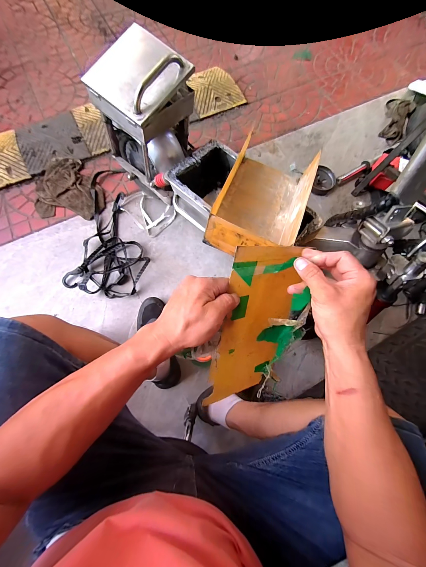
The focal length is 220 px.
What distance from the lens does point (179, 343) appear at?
28.4 centimetres

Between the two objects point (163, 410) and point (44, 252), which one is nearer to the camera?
point (163, 410)

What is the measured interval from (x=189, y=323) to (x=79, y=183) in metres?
0.863

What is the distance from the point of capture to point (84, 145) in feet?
3.065

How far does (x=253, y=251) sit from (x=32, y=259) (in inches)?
32.69

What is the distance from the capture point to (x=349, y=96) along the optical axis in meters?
1.086

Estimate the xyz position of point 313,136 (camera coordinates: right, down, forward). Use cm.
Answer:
(44.9, -65.9, 100.0)

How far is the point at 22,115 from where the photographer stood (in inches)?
40.32

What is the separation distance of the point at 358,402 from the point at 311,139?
1.103m

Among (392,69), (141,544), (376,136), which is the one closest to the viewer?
(141,544)

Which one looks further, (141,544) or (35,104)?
(35,104)

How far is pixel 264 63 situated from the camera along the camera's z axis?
1.171 meters

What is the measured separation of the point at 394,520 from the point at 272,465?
0.180 meters

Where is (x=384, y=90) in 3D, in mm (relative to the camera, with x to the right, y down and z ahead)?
(840, -947, 1093)

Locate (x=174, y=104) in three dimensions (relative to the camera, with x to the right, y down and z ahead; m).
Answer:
(-0.098, -0.454, 0.566)

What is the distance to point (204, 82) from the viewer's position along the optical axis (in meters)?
1.060

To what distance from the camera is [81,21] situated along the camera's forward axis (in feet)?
4.126

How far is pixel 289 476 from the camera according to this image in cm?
35.6

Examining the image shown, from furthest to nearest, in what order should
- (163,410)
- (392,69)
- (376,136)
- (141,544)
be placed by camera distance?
(392,69)
(376,136)
(163,410)
(141,544)

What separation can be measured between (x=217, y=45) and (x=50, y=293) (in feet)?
4.955

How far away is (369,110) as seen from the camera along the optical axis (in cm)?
105.3

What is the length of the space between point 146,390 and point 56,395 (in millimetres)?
512

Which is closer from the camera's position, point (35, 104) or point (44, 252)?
point (44, 252)
